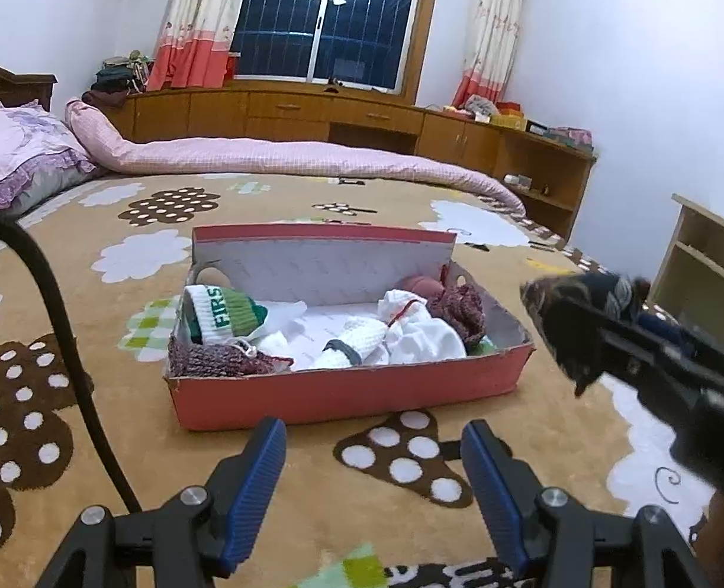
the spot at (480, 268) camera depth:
0.54 m
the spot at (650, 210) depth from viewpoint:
1.31 m
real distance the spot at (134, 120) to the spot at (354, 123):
1.44 m
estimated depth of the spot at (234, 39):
2.15 m
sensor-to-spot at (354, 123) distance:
2.16 m
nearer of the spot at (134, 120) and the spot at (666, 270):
the spot at (666, 270)
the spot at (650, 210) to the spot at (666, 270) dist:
0.55 m
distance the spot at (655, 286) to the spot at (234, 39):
3.03 m
